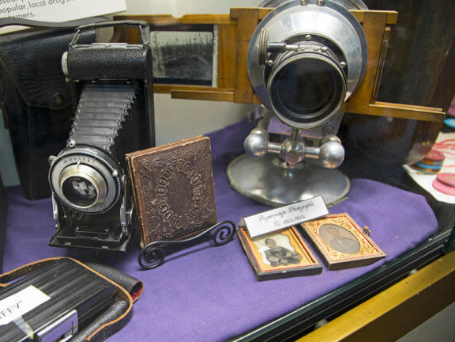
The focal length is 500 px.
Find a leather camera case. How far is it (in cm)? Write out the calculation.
Location: (33, 92)
Opposite edges: (30, 20), (38, 198)
Span in pixels = sqrt((38 - 30)**2 + (198 - 20)**2) = 178 px
True span ~ 17.1 cm
Distance = focal length * true span / span in pixels = 500 * 17.1 / 178 = 48.0 cm
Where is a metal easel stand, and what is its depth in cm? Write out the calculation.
Location: (159, 254)
Opposite edges: (138, 259), (235, 226)
Span in pixels = sqrt((235 - 138)**2 + (259 - 226)**2) = 102 px
True span ~ 8.9 cm
Distance = focal length * true span / span in pixels = 500 * 8.9 / 102 = 43.6 cm
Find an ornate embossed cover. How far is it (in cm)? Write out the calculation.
Location: (173, 189)
Opposite edges: (166, 240), (180, 140)
Span in pixels = sqrt((180 - 166)**2 + (240 - 140)**2) = 101 px
True span ~ 8.6 cm
Distance = focal length * true span / span in pixels = 500 * 8.6 / 101 = 42.6 cm
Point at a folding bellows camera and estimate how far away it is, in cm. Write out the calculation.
Location: (102, 139)
Opposite edges: (86, 247), (119, 22)
Span in pixels = sqrt((119 - 86)**2 + (247 - 22)**2) = 227 px
True span ~ 19.6 cm
Distance = focal length * true span / span in pixels = 500 * 19.6 / 227 = 43.2 cm
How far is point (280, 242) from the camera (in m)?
0.45
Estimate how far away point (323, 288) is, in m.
0.41
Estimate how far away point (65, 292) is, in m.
0.38
